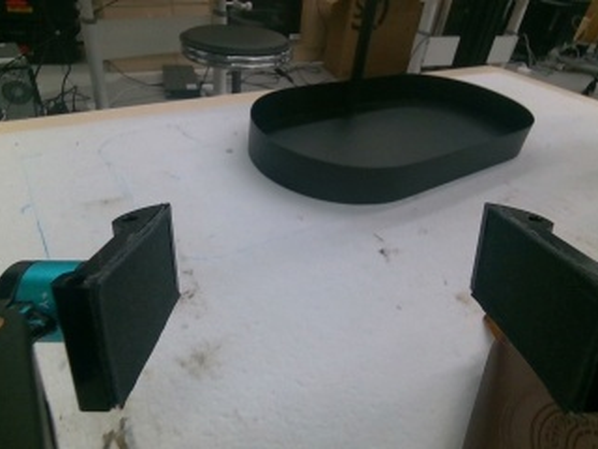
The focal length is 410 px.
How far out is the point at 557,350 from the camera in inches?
3.01

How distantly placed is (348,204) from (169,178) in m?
0.129

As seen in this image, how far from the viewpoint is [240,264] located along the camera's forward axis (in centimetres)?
22.5

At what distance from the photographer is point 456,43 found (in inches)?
83.75

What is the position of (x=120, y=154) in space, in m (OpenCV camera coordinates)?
(-0.137, -0.054, 0.308)

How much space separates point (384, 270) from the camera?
235 mm

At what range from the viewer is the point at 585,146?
0.429m

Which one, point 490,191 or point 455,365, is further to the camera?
point 490,191

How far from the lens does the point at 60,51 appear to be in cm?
220.6

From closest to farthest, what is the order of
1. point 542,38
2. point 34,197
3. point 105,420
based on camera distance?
point 105,420 < point 34,197 < point 542,38

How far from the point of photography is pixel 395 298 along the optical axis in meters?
0.219

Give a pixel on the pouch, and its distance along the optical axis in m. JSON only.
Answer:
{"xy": [539, 412], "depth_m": 0.169}

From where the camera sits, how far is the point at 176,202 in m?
0.266

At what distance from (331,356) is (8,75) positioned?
1.561 m

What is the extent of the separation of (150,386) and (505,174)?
32.4 centimetres

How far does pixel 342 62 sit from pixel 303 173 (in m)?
2.579

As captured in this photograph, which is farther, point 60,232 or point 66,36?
point 66,36

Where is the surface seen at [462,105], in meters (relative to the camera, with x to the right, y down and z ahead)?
(0.186, -0.135, 0.465)
